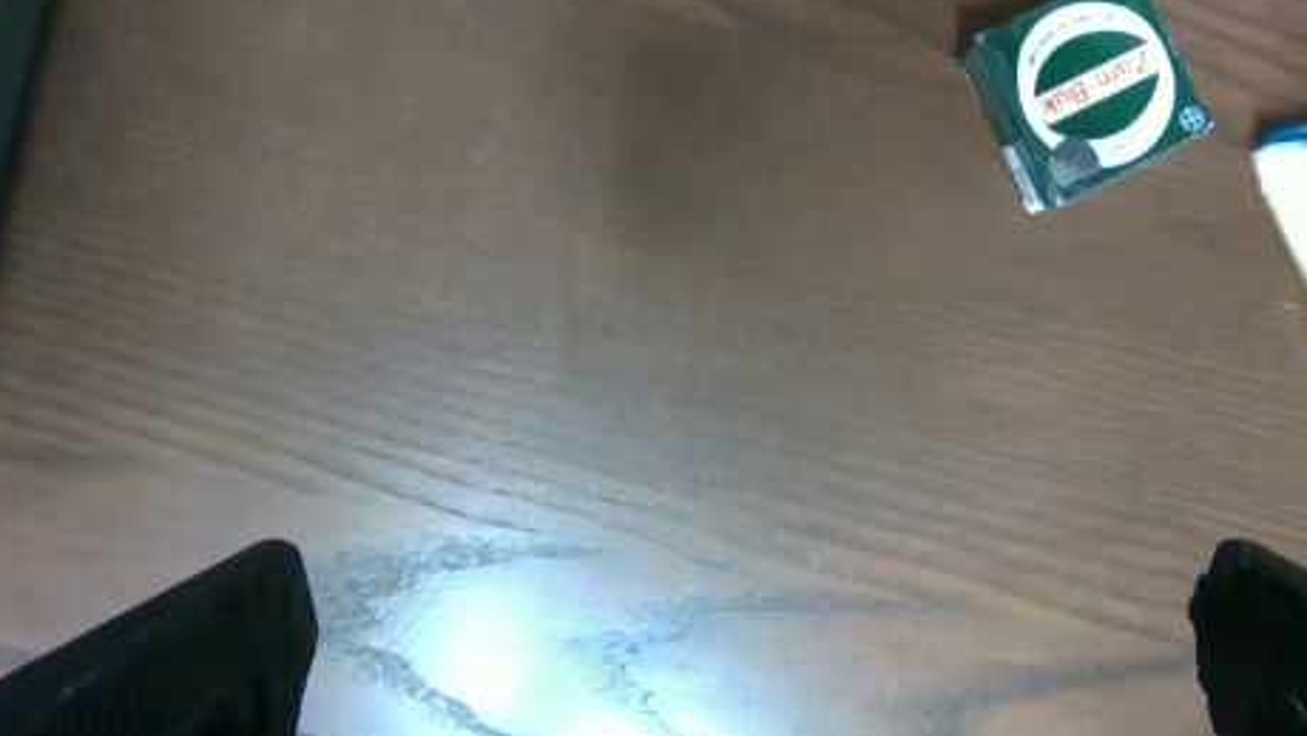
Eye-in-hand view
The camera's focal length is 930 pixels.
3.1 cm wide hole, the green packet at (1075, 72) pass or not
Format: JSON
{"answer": false}
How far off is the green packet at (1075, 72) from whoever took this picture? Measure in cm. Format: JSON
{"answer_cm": 30.6}
